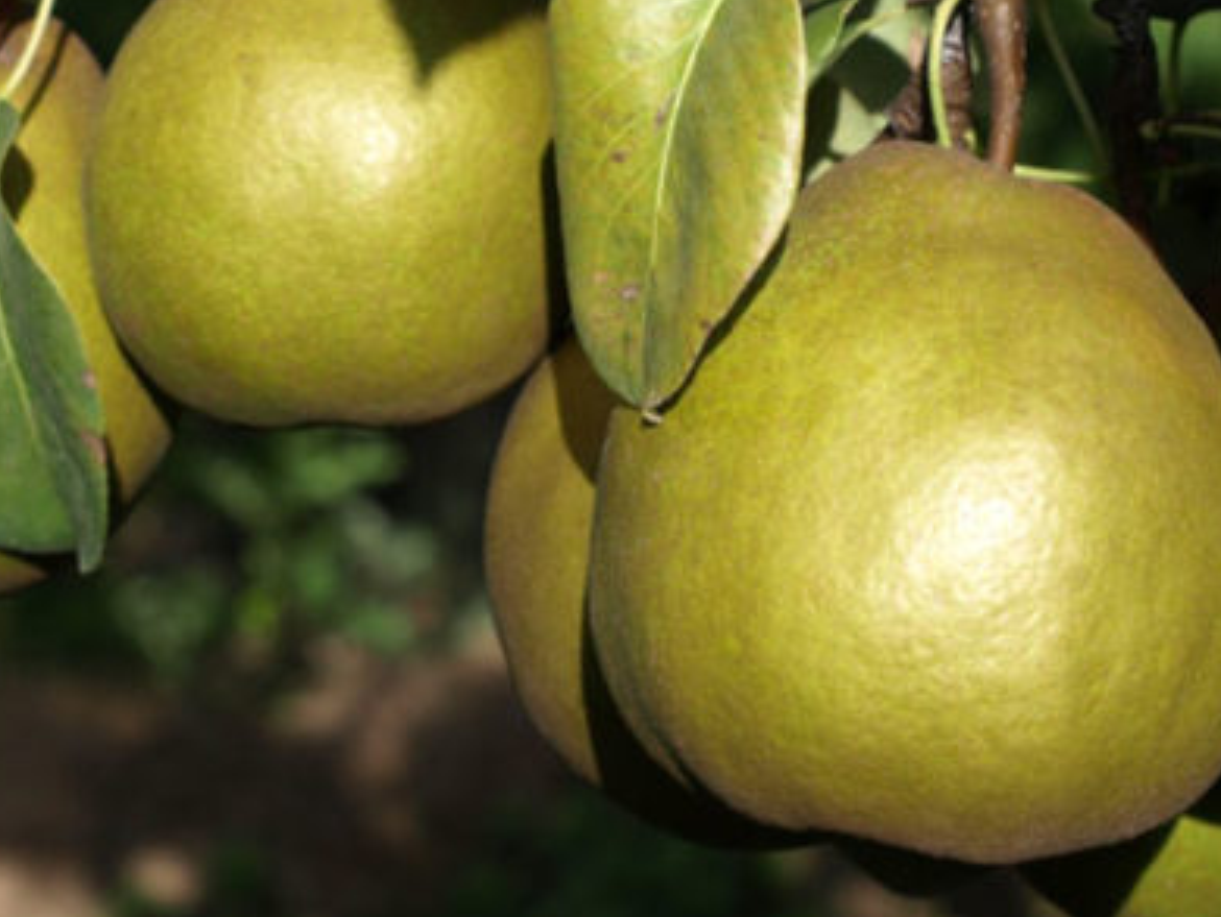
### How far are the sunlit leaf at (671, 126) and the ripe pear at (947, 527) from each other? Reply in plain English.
distance from the sunlit leaf at (671, 126) to the ripe pear at (947, 527) is roughly 58 mm

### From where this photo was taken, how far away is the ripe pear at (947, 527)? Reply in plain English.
The range from the camera to the ripe pear at (947, 527) is 364 mm.

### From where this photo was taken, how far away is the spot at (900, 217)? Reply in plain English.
From where the picture was taken, the spot at (900, 217) is about 385 mm away.

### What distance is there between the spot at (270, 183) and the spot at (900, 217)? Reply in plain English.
The vector from the spot at (270, 183) to the spot at (900, 217) has a length of 99 mm.

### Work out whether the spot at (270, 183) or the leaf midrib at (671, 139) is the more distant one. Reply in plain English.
Of the spot at (270, 183) and the leaf midrib at (671, 139), the camera is farther from the spot at (270, 183).

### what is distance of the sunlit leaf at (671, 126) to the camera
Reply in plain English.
In this image, the depth of the sunlit leaf at (671, 126) is roughly 380 mm.

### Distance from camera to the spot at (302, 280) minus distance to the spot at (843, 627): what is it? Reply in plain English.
The difference in camera distance, the spot at (302, 280) minus the spot at (843, 627), is 76 mm.

